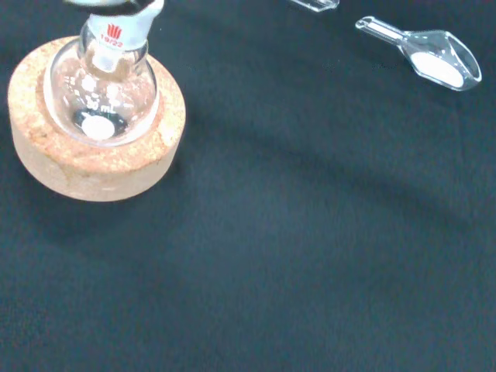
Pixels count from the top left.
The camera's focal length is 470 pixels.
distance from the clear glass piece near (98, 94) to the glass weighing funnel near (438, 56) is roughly 273 millimetres
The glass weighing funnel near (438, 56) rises 24 millimetres from the table.
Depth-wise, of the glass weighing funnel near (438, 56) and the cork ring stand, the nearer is the cork ring stand.
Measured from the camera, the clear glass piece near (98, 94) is 203 millimetres away.
